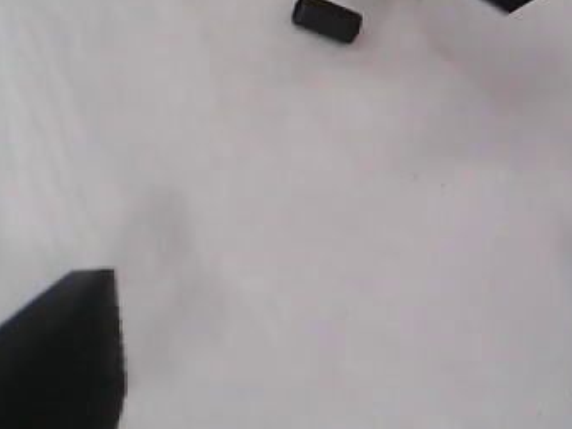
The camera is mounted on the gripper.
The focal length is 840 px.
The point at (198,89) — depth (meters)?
Somewhere near 0.390 m.
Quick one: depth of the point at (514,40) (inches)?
About 19.3 in.
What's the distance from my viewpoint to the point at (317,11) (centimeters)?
Looks like 42.0 cm.
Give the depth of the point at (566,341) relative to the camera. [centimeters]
The point at (566,341) sits about 42.0 cm away.
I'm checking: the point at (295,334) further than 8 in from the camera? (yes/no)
yes
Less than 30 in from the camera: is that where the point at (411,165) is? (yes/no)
yes
